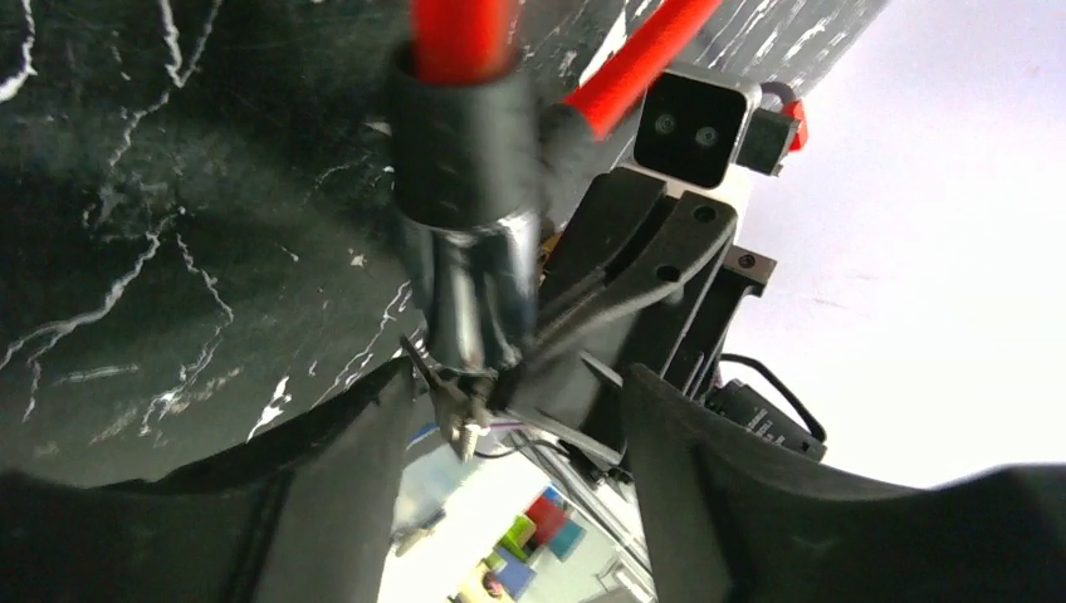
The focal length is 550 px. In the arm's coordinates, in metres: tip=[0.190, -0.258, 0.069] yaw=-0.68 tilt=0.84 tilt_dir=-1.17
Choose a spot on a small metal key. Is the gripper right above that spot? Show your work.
Small metal key: at (463, 421)
Going straight down, the gripper lands at: (514, 371)
Gap right in the image ≈ -0.020 m
Gap up in the image ≈ 0.016 m, after correcting for the viewing angle (in raw pixels, the point is below the landing spot)
Image right, in the arm's axes = (cos(yaw), sin(yaw)) = (cos(-0.68), sin(-0.68)) = (0.778, -0.629)
Image up, in the arm's axes = (-sin(yaw), cos(yaw)) = (0.629, 0.778)
Move = gap right × image right + gap up × image up = -0.020 × (0.778, -0.629) + 0.016 × (0.629, 0.778) = (-0.005, 0.025) m
Goal = tip + move = (0.190, -0.258) + (-0.005, 0.025) = (0.185, -0.233) m
Distance to move = √((-0.005)² + 0.025²) = 0.025 m
Lined up (within 0.02 m)? 0.025 ≥ 0.02, so no
